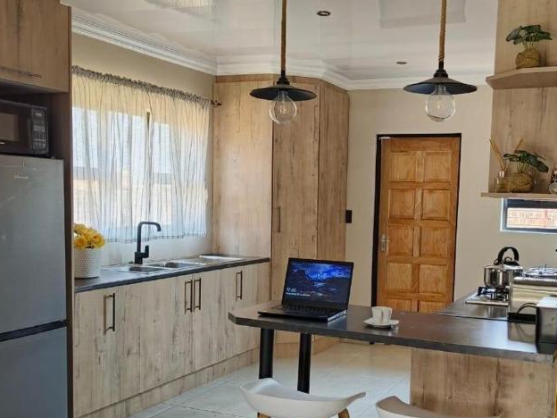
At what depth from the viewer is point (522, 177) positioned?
2.83 metres

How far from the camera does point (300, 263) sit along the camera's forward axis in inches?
113

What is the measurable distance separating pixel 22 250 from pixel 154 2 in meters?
1.74

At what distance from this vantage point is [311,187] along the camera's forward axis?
589cm

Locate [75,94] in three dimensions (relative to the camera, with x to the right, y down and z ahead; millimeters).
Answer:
(-1320, -744, 4593)

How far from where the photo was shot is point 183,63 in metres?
5.58

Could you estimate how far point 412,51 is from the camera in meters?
5.24

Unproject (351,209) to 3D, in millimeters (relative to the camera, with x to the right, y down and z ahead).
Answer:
(721, 6, 6525)

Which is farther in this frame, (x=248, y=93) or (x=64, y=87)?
(x=248, y=93)

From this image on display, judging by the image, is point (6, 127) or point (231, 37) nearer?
point (6, 127)

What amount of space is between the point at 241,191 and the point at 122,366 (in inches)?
84.2

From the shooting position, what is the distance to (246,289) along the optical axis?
17.8 feet

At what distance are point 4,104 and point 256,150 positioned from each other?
264 centimetres

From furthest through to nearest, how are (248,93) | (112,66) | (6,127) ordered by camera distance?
(248,93) → (112,66) → (6,127)

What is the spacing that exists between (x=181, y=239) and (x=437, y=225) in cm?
240

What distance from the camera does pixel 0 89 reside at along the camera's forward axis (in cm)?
381

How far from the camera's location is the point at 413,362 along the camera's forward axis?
2612mm

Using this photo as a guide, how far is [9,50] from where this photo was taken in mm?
3420

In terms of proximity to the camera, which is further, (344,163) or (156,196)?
(344,163)

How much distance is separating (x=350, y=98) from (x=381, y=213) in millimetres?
1165

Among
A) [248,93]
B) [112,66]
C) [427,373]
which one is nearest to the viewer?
[427,373]

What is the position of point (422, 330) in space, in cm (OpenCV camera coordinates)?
(55, 46, 247)

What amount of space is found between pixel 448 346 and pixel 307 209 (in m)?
3.70
